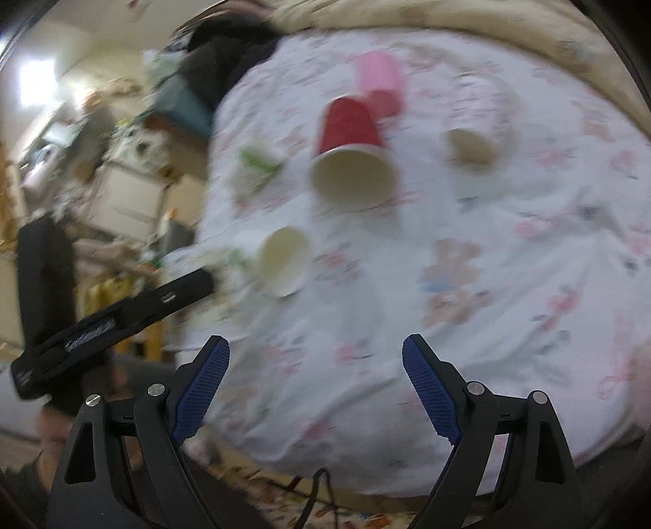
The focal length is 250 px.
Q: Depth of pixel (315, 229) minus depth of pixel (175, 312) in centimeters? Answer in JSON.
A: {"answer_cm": 13.6}
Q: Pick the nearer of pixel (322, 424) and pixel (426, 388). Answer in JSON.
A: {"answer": "pixel (426, 388)"}
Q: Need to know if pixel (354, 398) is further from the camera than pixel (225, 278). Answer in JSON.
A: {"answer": true}
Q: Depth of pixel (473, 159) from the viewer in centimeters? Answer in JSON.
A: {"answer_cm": 18.9}
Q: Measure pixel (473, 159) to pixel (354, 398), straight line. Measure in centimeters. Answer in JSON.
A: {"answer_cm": 24.9}
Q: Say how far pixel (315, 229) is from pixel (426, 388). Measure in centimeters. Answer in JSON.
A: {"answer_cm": 22.6}
